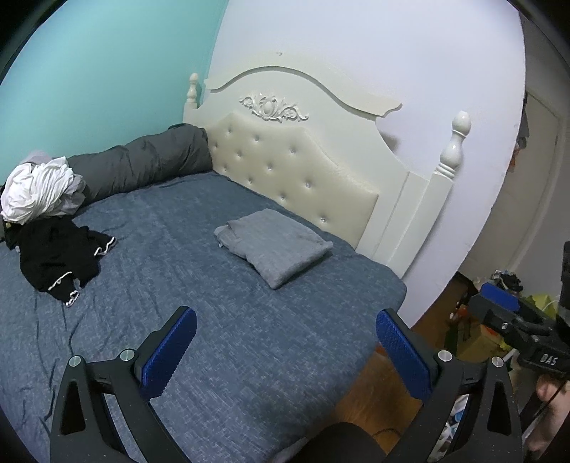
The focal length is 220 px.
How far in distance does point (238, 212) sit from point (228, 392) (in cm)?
63.7

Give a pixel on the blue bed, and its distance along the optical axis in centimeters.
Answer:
[249,356], 38.7 centimeters

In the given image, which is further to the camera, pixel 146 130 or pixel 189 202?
pixel 146 130

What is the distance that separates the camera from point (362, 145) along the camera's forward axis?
0.61 meters

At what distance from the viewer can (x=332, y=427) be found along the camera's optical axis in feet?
0.96

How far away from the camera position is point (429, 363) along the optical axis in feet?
0.20

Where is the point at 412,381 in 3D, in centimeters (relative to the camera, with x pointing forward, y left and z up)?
(6.6, -5.4, -5.9)

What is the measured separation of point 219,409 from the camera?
0.28 meters

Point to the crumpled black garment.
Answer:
(53, 253)

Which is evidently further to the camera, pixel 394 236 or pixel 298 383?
pixel 394 236

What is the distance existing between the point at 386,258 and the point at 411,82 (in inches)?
24.37

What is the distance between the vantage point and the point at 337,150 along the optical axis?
67.1 centimetres

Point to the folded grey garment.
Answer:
(276, 246)

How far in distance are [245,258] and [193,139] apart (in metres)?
0.73

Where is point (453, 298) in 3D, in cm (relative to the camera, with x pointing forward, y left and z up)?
(143.8, -147.0, -50.1)

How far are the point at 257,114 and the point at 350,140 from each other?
0.42 metres

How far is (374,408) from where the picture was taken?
2.483 feet

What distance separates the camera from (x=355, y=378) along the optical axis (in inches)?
15.34

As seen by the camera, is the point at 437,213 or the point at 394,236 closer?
the point at 437,213

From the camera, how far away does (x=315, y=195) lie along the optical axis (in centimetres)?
77.4
